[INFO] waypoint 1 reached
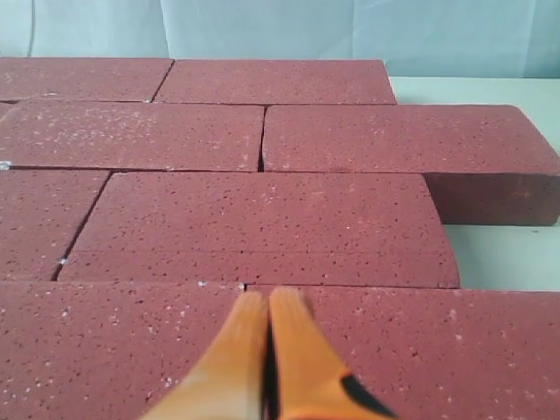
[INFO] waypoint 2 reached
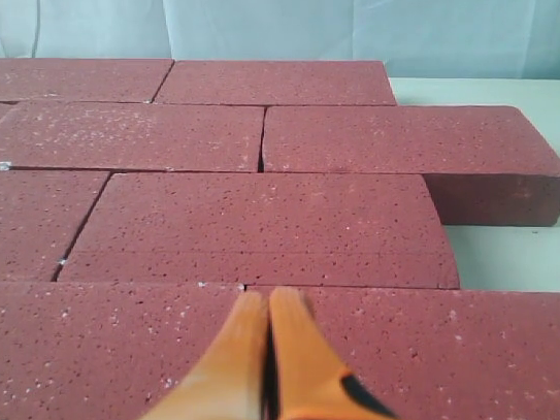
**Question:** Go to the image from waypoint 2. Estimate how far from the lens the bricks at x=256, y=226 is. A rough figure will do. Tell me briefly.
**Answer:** 337 mm from the camera.

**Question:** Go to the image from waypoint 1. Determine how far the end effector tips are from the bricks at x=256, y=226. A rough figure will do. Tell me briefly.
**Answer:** I'd put it at 217 mm.

